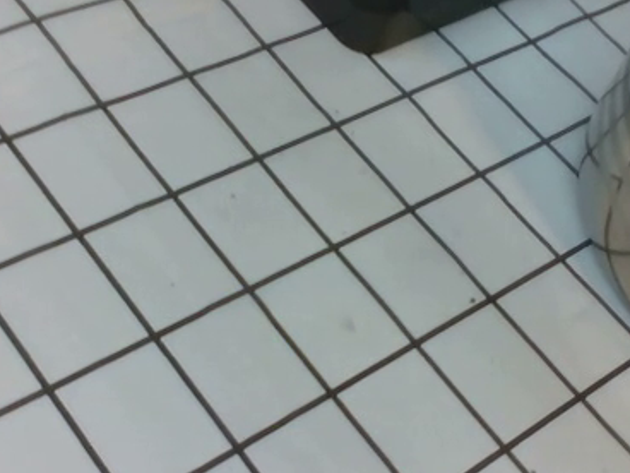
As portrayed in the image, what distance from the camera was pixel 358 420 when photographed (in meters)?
0.348

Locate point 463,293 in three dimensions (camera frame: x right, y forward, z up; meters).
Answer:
(0.056, 0.391, -0.022)

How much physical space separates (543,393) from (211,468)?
12.5 centimetres

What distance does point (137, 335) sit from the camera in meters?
0.348

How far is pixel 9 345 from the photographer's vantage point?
33.5 cm

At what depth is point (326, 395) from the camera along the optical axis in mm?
351

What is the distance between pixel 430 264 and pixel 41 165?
0.488 feet

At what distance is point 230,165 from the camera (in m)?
0.403

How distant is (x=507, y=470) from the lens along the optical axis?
0.348 metres

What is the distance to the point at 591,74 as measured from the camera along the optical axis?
484mm

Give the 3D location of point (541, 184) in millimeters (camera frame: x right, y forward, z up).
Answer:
(94, 435, 21)

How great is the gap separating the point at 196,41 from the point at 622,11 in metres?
0.215

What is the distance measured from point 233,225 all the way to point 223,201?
0.012m

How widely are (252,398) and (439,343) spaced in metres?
0.074

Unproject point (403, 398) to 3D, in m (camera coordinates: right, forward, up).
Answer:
(0.031, 0.357, -0.056)

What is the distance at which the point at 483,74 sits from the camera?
467 millimetres

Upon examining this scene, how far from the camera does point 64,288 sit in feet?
1.157
